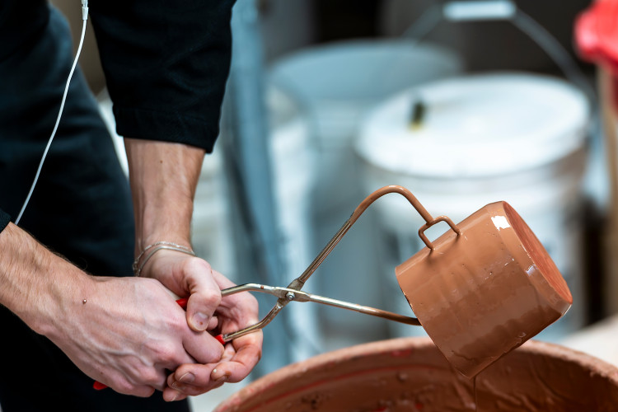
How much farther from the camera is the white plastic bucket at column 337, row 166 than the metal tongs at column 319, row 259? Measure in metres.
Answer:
Around 1.08 m deeper.
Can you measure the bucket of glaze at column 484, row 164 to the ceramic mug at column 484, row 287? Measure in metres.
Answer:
Approximately 0.76 m.
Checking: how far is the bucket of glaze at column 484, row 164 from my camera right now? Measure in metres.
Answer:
Maybe 1.80 m.
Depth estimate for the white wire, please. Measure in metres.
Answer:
It's 1.27 m away.
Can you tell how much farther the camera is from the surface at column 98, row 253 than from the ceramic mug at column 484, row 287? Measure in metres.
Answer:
About 0.25 m.
